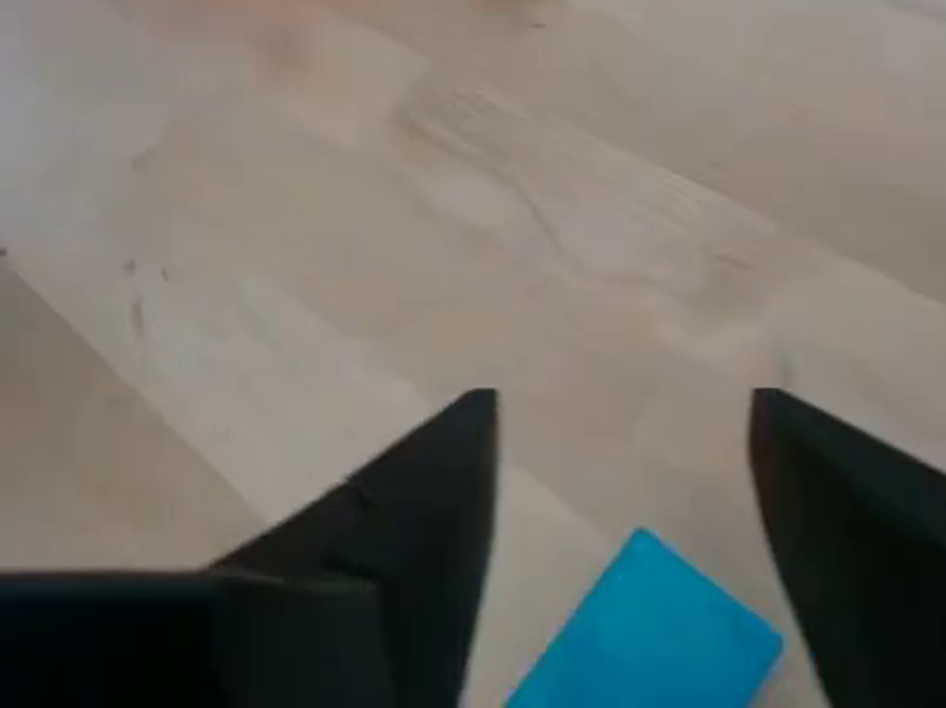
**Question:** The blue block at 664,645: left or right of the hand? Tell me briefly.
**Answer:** Right, as far as I can tell.

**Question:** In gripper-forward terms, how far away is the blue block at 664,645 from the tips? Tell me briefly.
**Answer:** About 0.012m along the axis.

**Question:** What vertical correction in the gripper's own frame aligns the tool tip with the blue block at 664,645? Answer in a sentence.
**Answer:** Move the gripper 0.055m down.

